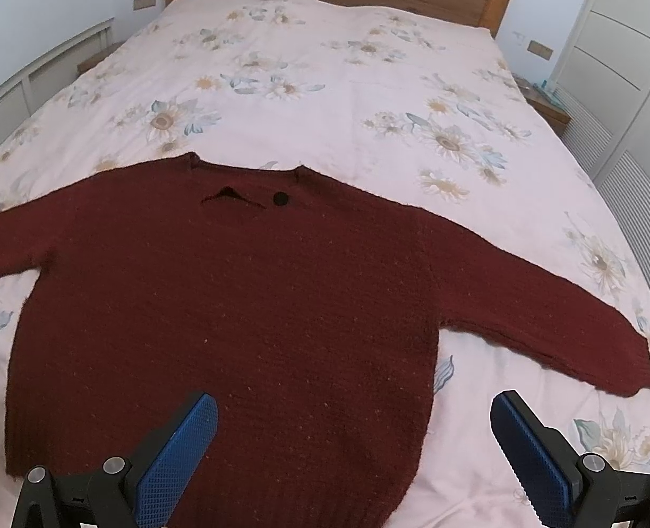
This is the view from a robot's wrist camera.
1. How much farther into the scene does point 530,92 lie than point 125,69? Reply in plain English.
Close to 634 mm.
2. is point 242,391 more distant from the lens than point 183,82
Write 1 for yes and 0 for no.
0
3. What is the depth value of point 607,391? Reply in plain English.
Roughly 300 mm from the viewpoint.
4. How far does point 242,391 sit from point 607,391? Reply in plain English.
It comes to 465 mm.
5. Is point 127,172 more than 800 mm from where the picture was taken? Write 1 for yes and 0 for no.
0
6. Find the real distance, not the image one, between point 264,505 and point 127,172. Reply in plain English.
Close to 478 mm.
